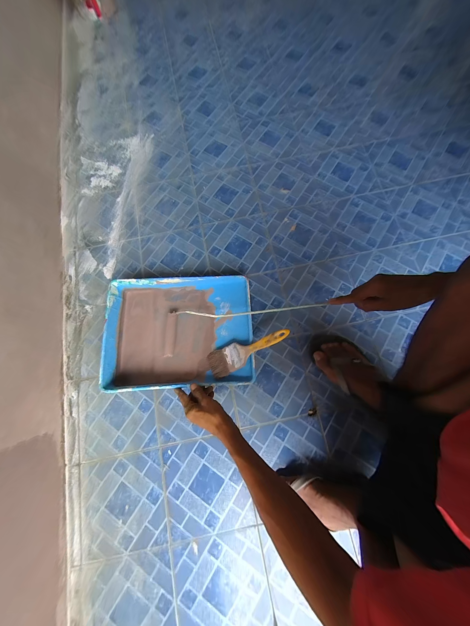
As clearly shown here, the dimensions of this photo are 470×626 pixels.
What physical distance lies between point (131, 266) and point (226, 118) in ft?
2.157

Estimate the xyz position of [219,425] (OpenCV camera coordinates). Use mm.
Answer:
(-29, 210, 388)

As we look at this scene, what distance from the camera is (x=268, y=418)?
52.5 centimetres

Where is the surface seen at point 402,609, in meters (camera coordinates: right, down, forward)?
(0.136, 0.241, 0.169)

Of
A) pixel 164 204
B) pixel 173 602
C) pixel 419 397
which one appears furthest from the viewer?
pixel 164 204

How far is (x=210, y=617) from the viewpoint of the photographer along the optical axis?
0.443 m

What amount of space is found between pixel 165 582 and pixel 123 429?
0.331 meters

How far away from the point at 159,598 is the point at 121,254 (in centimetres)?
84.4

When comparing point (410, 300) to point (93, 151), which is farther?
point (93, 151)

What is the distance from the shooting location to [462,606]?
152mm

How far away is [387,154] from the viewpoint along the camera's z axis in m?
0.739

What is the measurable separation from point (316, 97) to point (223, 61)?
0.428 m

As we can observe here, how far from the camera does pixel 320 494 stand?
1.440 ft

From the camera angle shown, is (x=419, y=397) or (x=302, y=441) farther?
(x=302, y=441)

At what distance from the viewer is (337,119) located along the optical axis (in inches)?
31.19

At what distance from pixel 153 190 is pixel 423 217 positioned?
2.922 feet

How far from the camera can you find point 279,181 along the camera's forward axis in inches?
27.46

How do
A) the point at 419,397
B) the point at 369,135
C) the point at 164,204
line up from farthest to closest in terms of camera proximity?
the point at 369,135, the point at 164,204, the point at 419,397

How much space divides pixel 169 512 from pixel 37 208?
34.66 inches

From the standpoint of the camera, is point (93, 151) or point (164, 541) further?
point (93, 151)

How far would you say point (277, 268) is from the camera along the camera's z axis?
2.049ft

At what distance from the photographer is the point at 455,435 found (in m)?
0.248

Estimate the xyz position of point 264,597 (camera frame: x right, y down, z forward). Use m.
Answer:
(0.064, 0.616, 0.449)
